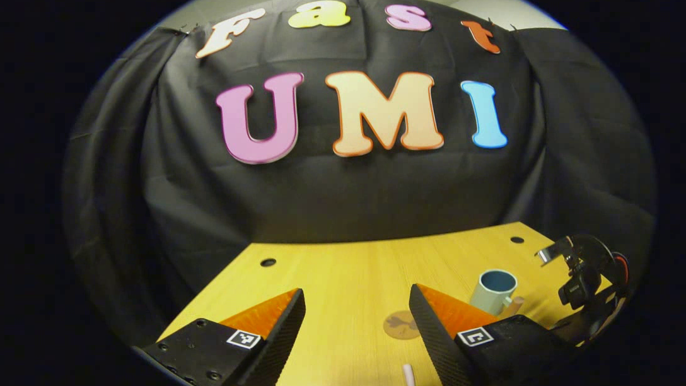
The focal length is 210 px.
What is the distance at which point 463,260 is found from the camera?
44.2 centimetres

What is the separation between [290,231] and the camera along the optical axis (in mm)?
635

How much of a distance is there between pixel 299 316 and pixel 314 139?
521 millimetres

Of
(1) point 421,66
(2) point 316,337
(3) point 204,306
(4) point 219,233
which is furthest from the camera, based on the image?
(4) point 219,233

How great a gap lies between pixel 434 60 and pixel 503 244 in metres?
0.741

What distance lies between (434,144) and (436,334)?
60.7 centimetres

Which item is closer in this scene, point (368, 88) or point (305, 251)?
point (368, 88)

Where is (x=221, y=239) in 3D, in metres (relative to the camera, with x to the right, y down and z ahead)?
(-0.435, 0.182, 0.606)

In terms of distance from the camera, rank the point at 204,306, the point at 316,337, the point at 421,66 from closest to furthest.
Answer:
the point at 316,337, the point at 204,306, the point at 421,66

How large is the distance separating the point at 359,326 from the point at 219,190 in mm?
597

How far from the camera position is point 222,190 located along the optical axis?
58.0 centimetres

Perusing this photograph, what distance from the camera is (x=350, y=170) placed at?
58.7 cm

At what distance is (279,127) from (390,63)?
0.424 metres

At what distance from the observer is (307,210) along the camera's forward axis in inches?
24.27

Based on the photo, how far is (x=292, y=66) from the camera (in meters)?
0.511

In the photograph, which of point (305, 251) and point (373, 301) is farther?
point (305, 251)

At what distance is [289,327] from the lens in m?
0.093

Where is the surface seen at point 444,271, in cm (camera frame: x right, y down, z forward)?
(24.8, 21.8, 41.5)

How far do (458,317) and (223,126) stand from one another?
0.703 meters

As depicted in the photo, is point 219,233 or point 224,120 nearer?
point 224,120

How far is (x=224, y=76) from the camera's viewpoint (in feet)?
1.666

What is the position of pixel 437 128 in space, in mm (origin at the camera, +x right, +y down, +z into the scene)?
(294, -233, 556)

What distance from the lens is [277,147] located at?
1.802 feet
